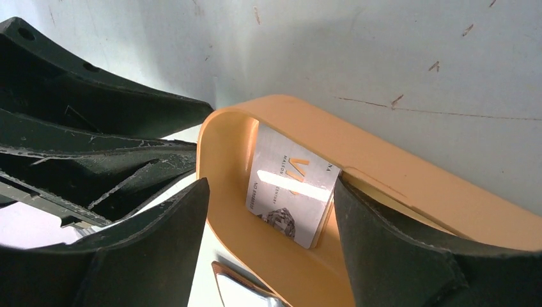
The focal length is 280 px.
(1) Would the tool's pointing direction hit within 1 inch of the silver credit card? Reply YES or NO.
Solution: YES
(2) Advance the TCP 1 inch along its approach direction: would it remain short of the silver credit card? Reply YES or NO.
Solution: NO
